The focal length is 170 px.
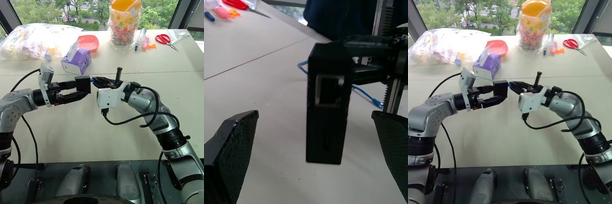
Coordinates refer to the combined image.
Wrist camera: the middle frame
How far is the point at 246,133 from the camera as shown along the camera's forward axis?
79 mm

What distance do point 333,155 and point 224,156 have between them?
6.1 cm

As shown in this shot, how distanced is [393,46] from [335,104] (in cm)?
8.3

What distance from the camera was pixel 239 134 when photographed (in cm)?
7.0

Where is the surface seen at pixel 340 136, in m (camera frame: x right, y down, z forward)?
(0.019, 0.019, 0.092)

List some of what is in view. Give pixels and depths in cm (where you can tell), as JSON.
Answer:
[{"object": "box", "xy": [327, 106], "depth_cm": 8.8}, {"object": "cable", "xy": [364, 94]}]

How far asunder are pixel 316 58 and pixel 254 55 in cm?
28.7

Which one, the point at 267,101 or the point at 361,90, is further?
the point at 361,90

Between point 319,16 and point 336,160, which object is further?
point 319,16

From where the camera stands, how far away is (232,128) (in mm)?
68

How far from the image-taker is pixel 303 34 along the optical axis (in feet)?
1.80

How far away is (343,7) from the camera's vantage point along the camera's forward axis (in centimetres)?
51.4

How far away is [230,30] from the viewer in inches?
14.91

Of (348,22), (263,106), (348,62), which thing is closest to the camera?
(348,62)

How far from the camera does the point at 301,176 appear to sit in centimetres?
18.3

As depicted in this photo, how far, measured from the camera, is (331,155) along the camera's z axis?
0.319 feet

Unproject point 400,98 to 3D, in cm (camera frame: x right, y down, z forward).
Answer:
(7.9, -0.3, 14.3)
